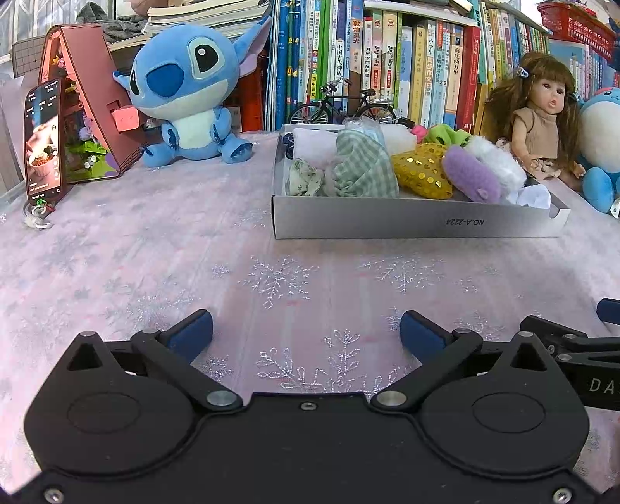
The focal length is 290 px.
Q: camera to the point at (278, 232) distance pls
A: 20.8cm.
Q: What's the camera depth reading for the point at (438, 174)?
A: 25.1cm.
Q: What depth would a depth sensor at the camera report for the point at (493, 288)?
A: 17.4cm.
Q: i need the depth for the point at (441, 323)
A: 15.4cm.
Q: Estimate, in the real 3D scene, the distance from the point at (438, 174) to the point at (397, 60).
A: 29.3cm.
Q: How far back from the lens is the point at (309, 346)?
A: 14.4cm.
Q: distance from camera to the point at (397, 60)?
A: 40.5cm.
